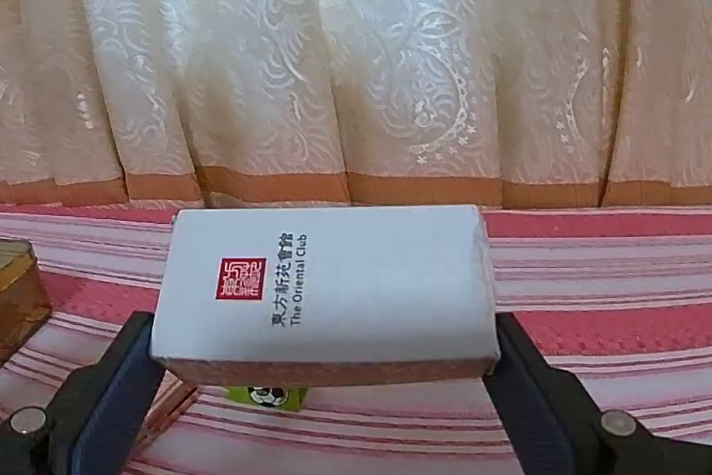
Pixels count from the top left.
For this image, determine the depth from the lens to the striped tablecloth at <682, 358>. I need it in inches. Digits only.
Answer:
9.1
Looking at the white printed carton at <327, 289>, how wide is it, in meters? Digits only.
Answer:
0.042
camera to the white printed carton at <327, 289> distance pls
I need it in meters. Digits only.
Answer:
0.108
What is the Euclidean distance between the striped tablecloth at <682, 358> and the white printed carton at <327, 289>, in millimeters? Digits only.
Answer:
262
